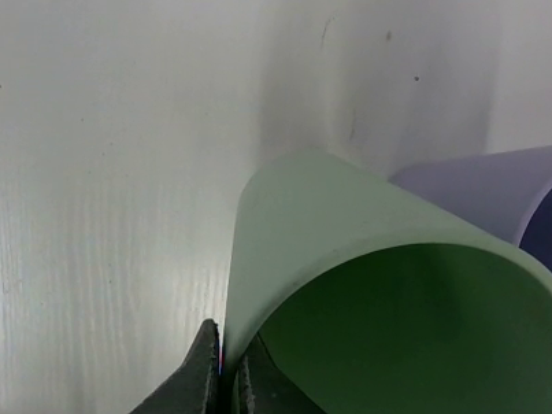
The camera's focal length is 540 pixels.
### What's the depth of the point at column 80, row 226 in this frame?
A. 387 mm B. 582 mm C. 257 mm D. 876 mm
C. 257 mm

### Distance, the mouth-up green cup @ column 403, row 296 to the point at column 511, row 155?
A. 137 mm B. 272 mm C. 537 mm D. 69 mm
D. 69 mm

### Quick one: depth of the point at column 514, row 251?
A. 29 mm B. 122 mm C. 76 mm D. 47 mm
B. 122 mm

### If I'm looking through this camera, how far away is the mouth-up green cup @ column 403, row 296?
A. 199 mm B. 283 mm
A. 199 mm

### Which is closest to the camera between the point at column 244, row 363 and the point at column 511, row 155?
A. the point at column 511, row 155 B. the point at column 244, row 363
B. the point at column 244, row 363

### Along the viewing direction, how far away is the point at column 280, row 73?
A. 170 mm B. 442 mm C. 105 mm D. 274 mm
D. 274 mm

